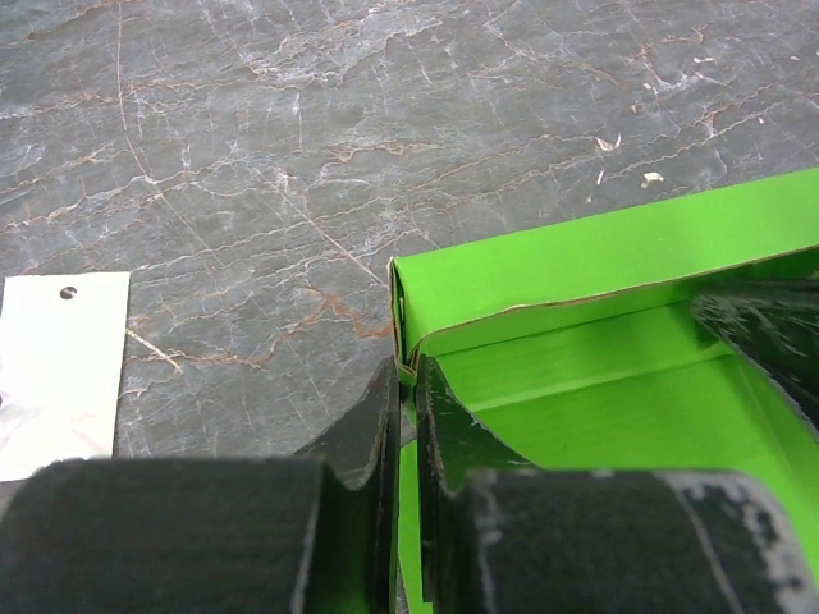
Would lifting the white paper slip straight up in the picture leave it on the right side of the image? No
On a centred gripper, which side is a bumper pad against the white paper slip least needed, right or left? Right
